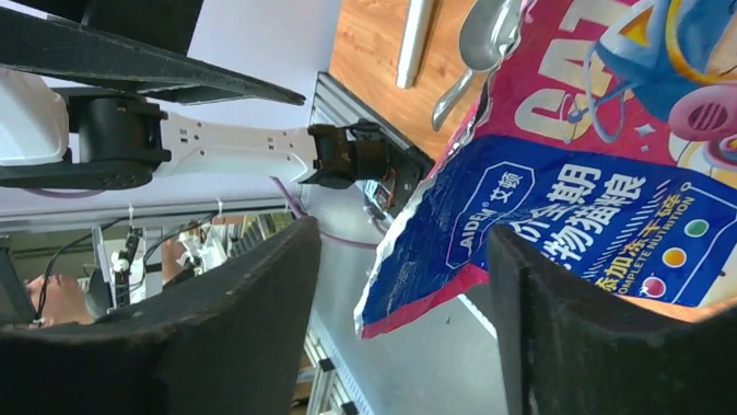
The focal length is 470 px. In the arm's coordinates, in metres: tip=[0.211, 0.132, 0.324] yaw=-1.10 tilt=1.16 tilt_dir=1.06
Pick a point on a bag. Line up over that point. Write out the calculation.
Bag: at (671, 141)
Where the gripper would land: (609, 207)
Gap right in the picture ≈ 0.026 m
Gap up in the picture ≈ 0.029 m
Picture right, in the arm's axes = (cos(yaw), sin(yaw)) = (cos(-1.10), sin(-1.10)) = (0.454, -0.891)
Picture up, in the arm's axes = (-sin(yaw), cos(yaw)) = (0.891, 0.454)
Move = gap right * picture right + gap up * picture up = 0.026 * (0.454, -0.891) + 0.029 * (0.891, 0.454) = (0.038, -0.010) m
New position = tip + move = (0.211, 0.132) + (0.038, -0.010) = (0.249, 0.122) m
Length of the move = sqrt(0.038^2 + (-0.010)^2) = 0.039 m
Lined up before the move (within 0.02 m)? 0.039 >= 0.02, so no
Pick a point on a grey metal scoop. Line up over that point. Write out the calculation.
Grey metal scoop: at (491, 21)
Where the gripper would land: (609, 207)
Gap right in the picture ≈ -0.249 m
Gap up in the picture ≈ 0.183 m
Picture right, in the arm's axes = (cos(yaw), sin(yaw)) = (cos(-1.10), sin(-1.10)) = (0.454, -0.891)
Picture up, in the arm's axes = (-sin(yaw), cos(yaw)) = (0.891, 0.454)
Move = gap right * picture right + gap up * picture up = -0.249 * (0.454, -0.891) + 0.183 * (0.891, 0.454) = (0.050, 0.305) m
New position = tip + move = (0.211, 0.132) + (0.050, 0.305) = (0.261, 0.437) m
Length of the move = sqrt(0.050^2 + 0.305^2) = 0.309 m
Lined up before the move (within 0.02 m)? 0.309 >= 0.02, so no
